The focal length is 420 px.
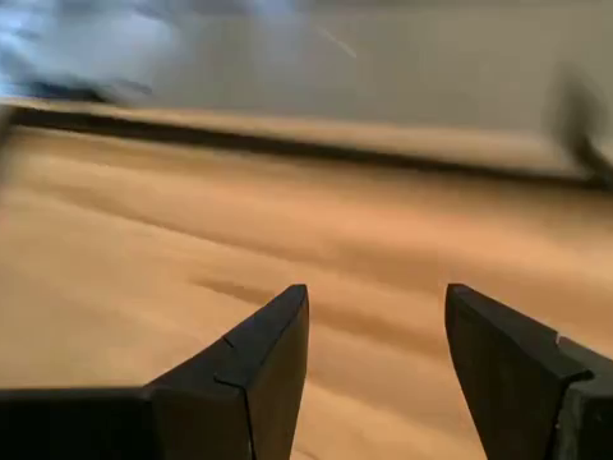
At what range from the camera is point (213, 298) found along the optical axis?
0.390 metres

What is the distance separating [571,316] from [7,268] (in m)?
0.601

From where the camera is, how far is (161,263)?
1.423ft

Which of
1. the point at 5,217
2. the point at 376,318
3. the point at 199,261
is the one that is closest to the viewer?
the point at 376,318

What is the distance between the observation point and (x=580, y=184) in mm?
293

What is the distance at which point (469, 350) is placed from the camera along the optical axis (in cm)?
8.7

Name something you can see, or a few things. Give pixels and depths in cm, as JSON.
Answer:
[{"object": "dark rail", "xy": [310, 151], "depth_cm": 41.1}, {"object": "pale wooden tabletop", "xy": [118, 243], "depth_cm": 47.2}]

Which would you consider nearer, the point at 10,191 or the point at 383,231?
the point at 383,231

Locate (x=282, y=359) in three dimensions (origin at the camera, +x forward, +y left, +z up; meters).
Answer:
(0.077, 0.004, -0.024)

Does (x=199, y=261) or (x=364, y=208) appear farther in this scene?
(x=199, y=261)

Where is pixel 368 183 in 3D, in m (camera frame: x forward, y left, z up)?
(0.376, -0.057, 0.043)

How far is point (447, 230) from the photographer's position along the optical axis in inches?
12.81

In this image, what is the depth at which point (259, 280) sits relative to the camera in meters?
0.378

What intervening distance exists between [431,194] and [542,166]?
8.8 cm

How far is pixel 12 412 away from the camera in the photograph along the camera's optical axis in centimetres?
3.7

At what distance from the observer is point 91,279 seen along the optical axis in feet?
1.525

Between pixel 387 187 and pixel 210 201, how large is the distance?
0.191m

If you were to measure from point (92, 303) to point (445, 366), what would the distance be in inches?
14.16
